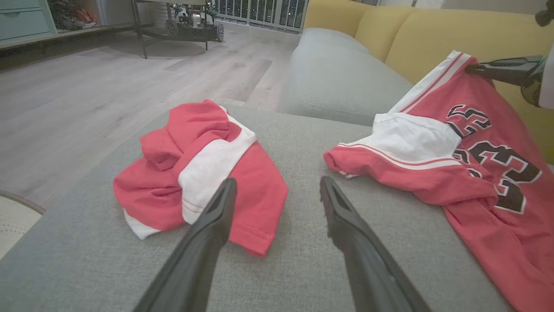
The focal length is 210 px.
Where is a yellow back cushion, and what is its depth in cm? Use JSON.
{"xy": [489, 35], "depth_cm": 64.4}
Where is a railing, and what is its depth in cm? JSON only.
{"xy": [279, 14], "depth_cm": 339.0}
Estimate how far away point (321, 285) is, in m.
0.173
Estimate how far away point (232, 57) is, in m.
2.157
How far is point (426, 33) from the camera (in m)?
1.006
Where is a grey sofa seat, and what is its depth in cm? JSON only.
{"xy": [345, 88], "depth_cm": 65.5}
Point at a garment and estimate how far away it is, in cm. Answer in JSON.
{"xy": [204, 150], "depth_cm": 19.7}
